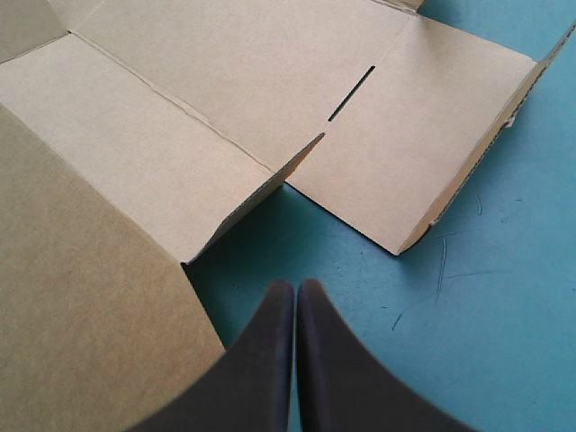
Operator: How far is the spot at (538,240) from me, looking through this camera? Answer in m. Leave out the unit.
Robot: 0.289
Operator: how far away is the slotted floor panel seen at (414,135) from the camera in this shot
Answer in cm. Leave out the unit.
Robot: 33.2
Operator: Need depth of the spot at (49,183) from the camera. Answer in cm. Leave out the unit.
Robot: 34.1
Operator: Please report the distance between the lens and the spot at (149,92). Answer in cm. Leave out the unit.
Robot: 39.3
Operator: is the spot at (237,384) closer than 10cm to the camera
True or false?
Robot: True
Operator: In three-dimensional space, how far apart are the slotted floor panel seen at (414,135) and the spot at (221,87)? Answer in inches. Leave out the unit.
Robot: 6.5
